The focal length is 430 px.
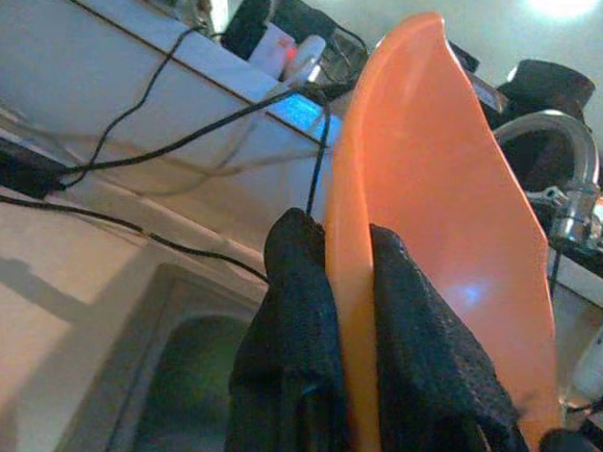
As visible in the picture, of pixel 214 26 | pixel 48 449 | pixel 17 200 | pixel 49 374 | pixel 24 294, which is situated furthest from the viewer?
pixel 214 26

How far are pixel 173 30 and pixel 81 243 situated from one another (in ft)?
0.783

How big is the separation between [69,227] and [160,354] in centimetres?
18.1

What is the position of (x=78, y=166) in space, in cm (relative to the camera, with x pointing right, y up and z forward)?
(-24.9, 6.6, 46.8)

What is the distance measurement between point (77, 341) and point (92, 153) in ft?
0.834

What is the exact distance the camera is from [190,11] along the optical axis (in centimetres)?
43.2

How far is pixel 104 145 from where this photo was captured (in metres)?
0.469

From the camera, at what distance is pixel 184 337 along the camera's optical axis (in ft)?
1.226

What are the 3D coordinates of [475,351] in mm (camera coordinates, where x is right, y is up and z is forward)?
(27, -19, 64)

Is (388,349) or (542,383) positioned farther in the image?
(542,383)

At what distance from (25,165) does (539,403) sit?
480mm

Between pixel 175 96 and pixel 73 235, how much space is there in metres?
0.184

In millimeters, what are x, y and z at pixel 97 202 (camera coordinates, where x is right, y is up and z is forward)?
(-236, 27, 485)

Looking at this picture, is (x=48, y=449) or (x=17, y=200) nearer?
(x=48, y=449)

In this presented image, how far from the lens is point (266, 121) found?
0.492m

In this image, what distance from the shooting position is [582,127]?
1.221 ft

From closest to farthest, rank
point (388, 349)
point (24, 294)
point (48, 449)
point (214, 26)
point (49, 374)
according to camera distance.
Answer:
point (388, 349) < point (48, 449) < point (49, 374) < point (24, 294) < point (214, 26)

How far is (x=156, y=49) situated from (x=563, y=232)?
0.423m

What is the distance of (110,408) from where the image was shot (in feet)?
0.830

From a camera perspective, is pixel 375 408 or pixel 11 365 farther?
pixel 11 365

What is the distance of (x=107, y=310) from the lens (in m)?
0.340

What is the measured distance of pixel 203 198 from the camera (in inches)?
20.19

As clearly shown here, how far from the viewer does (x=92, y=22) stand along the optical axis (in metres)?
0.435
